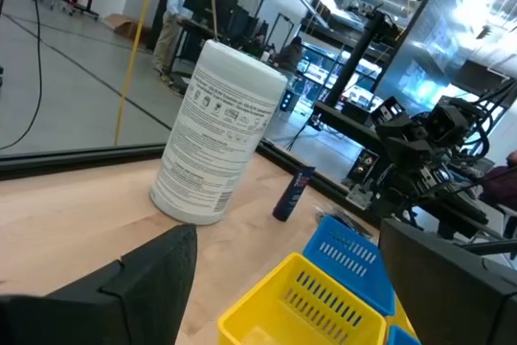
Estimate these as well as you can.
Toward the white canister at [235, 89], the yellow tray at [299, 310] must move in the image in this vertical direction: up.
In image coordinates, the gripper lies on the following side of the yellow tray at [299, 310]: left.
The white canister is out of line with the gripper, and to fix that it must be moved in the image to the right.
